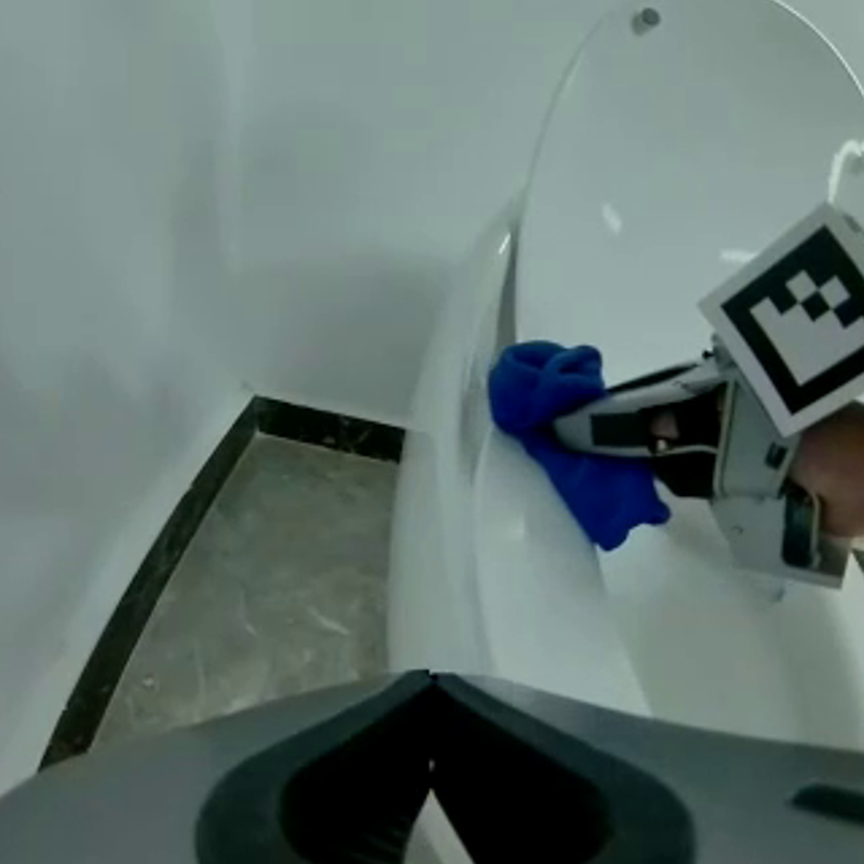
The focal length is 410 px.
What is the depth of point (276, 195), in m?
0.528
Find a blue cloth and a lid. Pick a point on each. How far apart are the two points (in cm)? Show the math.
Blue cloth: pixel (538, 382), depth ≈ 22.4 cm
Lid: pixel (646, 190), depth ≈ 25.9 cm
Gap across the image ≈ 20.2 cm
Depth gap = 25.9 - 22.4 = 3.5 cm
Total distance = √(gap across the image² + depth gap²) = √(20.2² + 3.5²) = 20.5 cm
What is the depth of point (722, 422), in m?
0.163
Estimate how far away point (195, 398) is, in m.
0.589
